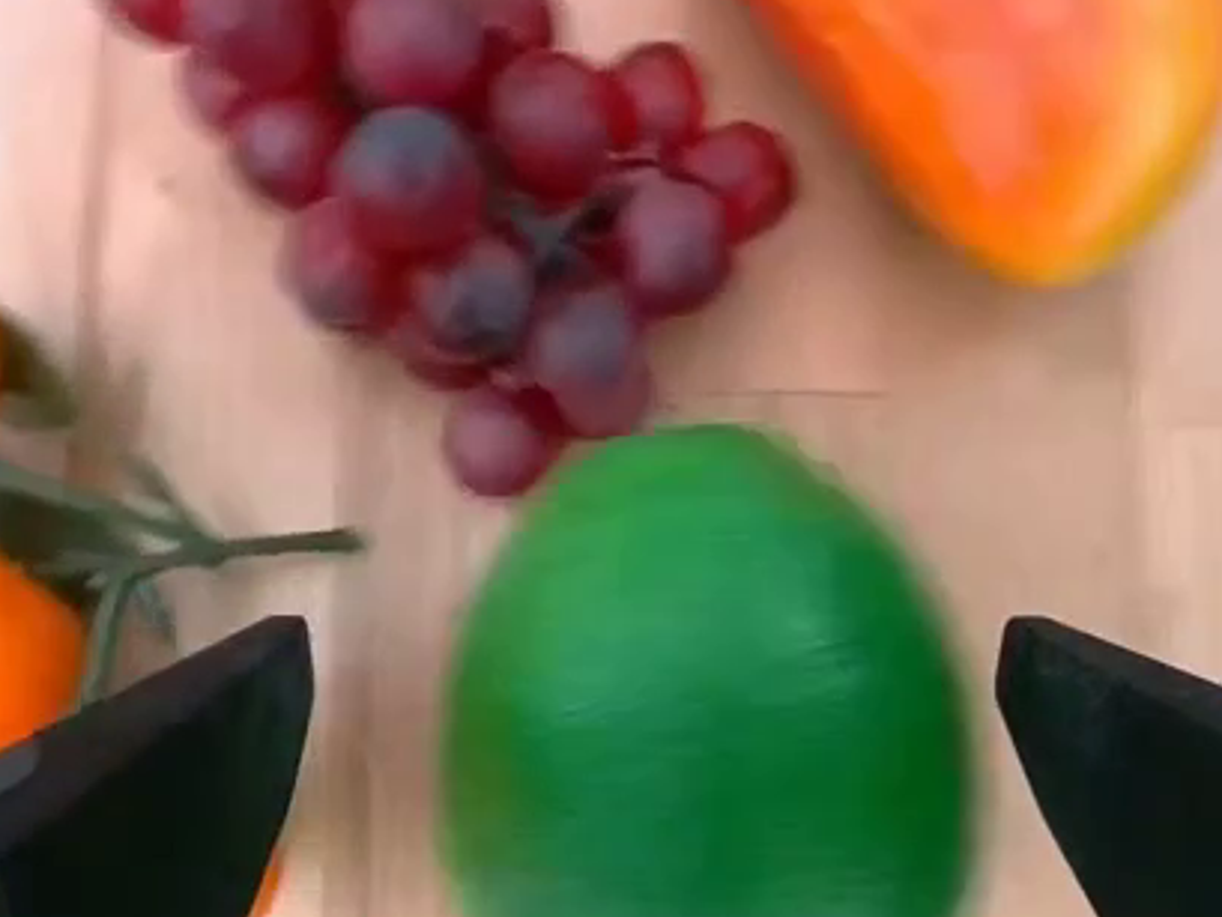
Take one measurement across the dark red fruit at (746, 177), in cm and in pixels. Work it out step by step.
Actual size ~ 1.7 cm
Edges: (708, 133), (781, 217)
Size in the image = sqrt((781 - 708)**2 + (217 - 133)**2) = 111 px
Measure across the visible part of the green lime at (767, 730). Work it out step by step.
Actual size ~ 6.1 cm
Edges: (446, 730), (963, 730)
Size in the image = 963 - 446 = 517 px
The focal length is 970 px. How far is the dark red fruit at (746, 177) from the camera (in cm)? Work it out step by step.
Distance from the camera = focal length * actual size / size in the image = 970 * 1.7 / 111 = 14.9 cm
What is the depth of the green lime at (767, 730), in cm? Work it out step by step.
Distance from the camera = focal length * actual size / size in the image = 970 * 6.1 / 517 = 11.4 cm
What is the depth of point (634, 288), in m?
0.14
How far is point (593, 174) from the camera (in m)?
0.14
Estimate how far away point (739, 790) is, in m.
0.10
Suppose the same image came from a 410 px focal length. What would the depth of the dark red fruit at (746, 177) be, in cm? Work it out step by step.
Distance from the camera = focal length * actual size / size in the image = 410 * 1.7 / 111 = 6.3 cm
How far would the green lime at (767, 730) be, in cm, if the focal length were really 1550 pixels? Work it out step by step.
Distance from the camera = focal length * actual size / size in the image = 1550 * 6.1 / 517 = 18.3 cm
